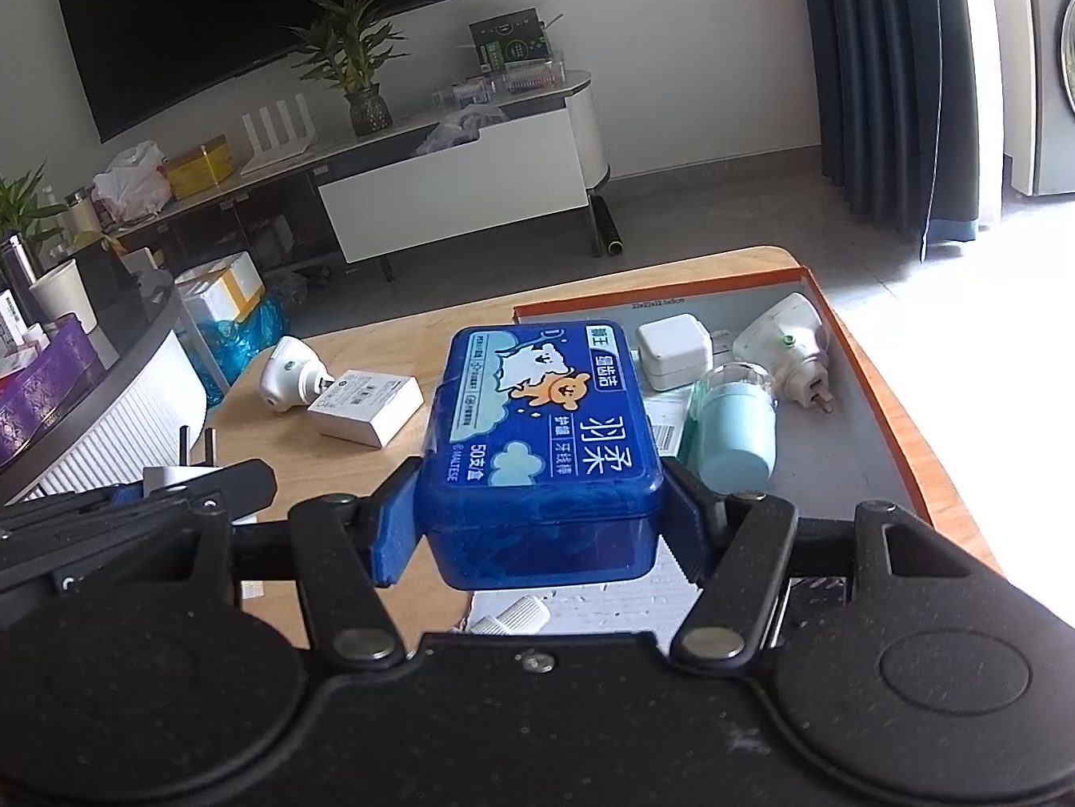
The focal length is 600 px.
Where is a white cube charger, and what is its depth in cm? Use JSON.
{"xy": [673, 353], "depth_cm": 34.5}
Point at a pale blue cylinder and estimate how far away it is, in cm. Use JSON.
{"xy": [735, 431], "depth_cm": 29.8}
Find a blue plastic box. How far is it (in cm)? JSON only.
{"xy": [543, 431], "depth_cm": 12.8}
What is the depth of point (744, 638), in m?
0.058
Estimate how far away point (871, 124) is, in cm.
119.3
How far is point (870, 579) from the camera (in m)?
0.065
